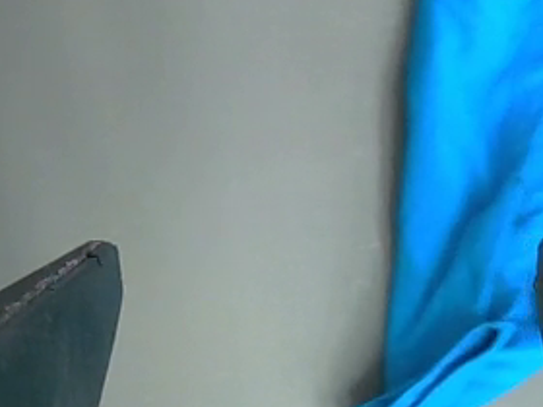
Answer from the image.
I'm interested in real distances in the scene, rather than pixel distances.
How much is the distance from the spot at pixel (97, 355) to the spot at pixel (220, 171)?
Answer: 20.1 centimetres
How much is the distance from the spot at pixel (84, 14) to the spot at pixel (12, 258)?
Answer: 10.4 centimetres
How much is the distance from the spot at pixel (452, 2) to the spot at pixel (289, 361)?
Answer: 18.5 centimetres
